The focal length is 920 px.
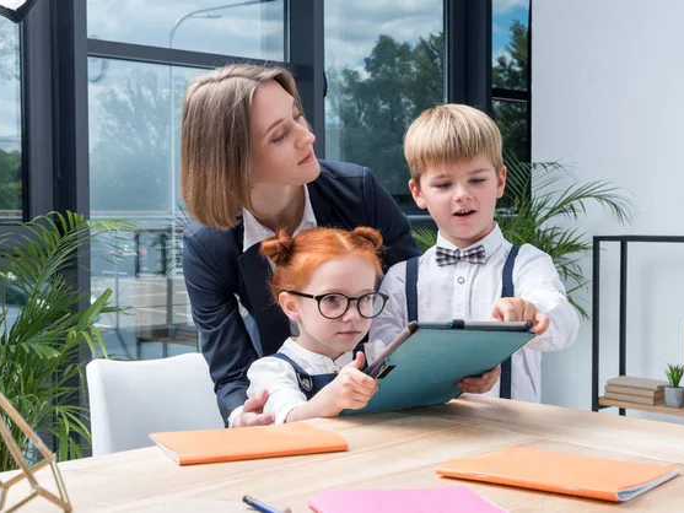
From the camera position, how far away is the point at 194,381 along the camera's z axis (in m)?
1.80

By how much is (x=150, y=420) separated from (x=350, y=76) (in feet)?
8.15

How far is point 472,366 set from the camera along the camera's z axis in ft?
4.59

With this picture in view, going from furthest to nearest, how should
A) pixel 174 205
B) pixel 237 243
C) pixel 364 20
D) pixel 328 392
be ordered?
pixel 364 20 → pixel 174 205 → pixel 237 243 → pixel 328 392

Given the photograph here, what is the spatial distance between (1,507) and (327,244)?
95 cm

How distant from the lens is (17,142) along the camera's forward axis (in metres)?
2.97

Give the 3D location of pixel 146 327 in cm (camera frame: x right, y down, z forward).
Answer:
(-70, 25, 329)

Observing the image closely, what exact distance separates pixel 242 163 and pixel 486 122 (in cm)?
52

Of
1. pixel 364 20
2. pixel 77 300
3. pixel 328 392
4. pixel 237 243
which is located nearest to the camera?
pixel 328 392

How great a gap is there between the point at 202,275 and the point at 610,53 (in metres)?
2.67

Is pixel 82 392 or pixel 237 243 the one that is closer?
pixel 237 243

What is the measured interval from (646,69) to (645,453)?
2964mm

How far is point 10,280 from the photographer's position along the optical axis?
250 cm

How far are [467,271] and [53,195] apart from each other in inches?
66.1

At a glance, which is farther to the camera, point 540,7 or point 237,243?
point 540,7

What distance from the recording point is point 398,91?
4.07 meters

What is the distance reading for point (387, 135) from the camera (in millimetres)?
4048

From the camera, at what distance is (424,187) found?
1.87 meters

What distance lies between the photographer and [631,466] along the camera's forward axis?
40.8 inches

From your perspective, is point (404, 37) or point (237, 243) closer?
point (237, 243)

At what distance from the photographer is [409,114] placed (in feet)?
13.5

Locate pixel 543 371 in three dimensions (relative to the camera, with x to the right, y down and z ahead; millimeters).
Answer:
(923, 526, 4239)

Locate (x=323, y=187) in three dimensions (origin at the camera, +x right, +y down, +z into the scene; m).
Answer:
(-0.04, -0.14, 1.93)
